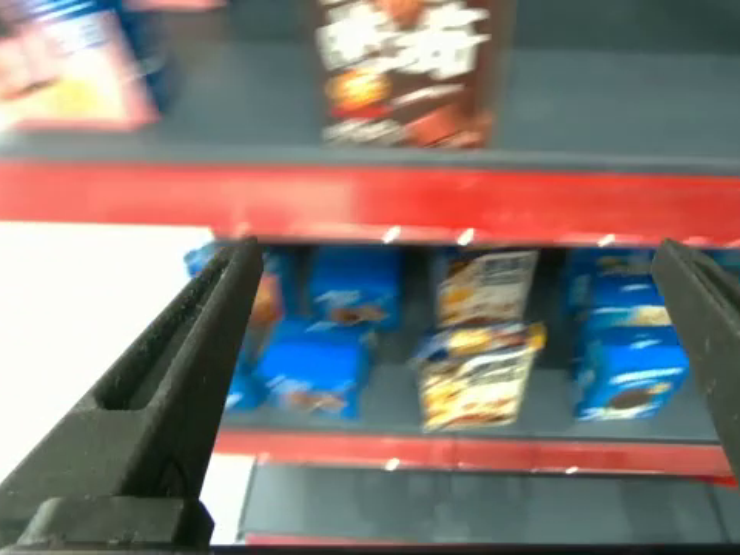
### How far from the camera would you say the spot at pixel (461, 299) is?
It's roughly 62.6 centimetres from the lens.

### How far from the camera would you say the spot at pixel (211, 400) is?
It's roughly 10.1 centimetres from the lens.

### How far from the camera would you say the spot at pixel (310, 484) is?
It's roughly 98.3 centimetres from the lens.

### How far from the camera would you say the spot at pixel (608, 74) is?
It's roughly 32.6 centimetres from the lens.

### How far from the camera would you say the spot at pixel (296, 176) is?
It's roughly 28.5 centimetres from the lens.

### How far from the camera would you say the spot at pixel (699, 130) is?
It's roughly 28.1 centimetres from the lens.

